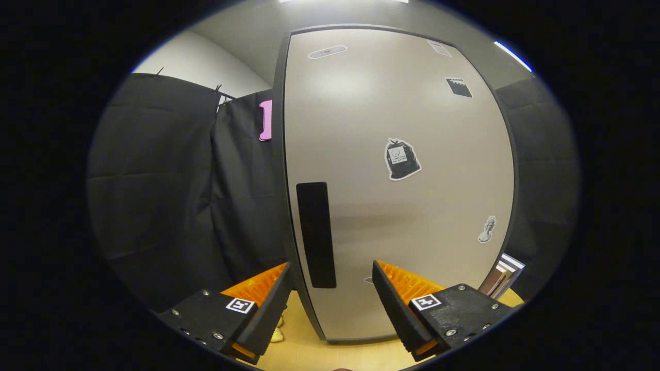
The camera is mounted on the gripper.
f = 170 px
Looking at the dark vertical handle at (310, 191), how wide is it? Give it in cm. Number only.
3.2
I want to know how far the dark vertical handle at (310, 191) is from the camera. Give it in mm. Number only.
174
